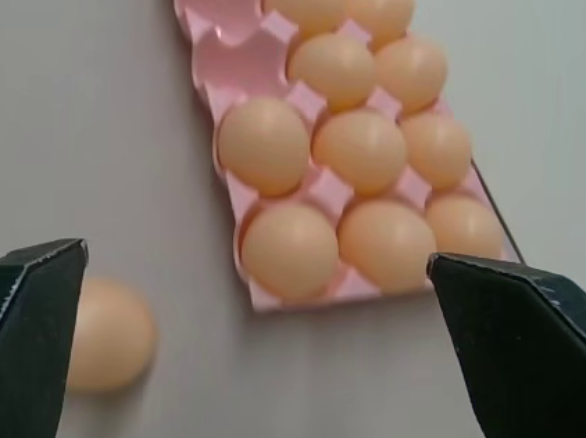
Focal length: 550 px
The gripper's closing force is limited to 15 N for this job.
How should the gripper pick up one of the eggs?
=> Gently, with a light grip
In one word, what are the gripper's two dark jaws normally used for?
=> Grasping
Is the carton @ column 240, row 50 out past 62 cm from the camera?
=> no
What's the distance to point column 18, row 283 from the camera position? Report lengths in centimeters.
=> 6.7 cm
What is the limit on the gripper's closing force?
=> The closing force is limited to 15 N.
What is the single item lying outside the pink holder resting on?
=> A plain grey surface
